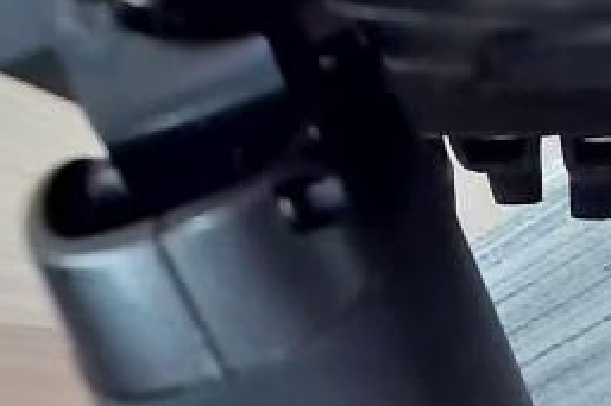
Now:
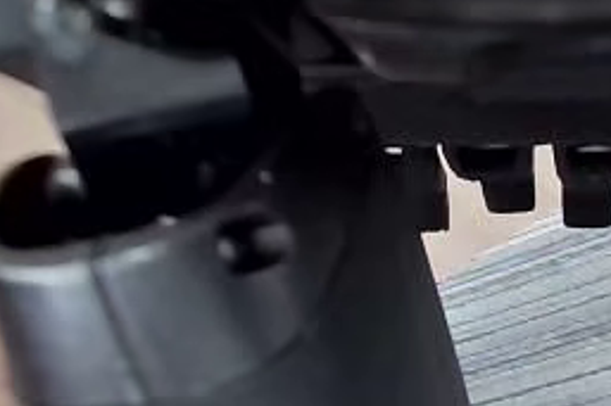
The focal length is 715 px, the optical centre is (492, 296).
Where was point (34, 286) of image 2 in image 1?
moved
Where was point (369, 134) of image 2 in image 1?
on the gripper
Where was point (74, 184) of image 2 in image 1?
on the gripper
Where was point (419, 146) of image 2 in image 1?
on the gripper
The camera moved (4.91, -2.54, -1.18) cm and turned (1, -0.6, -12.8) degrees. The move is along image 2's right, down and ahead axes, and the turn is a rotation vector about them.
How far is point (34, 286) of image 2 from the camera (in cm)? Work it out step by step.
Match in image 1: it moved, so can't triangulate
Estimated depth: about 4.9 cm
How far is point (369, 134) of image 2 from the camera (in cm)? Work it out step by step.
Match in image 1: it moves with the camera, so can't triangulate
Estimated depth: about 6.5 cm
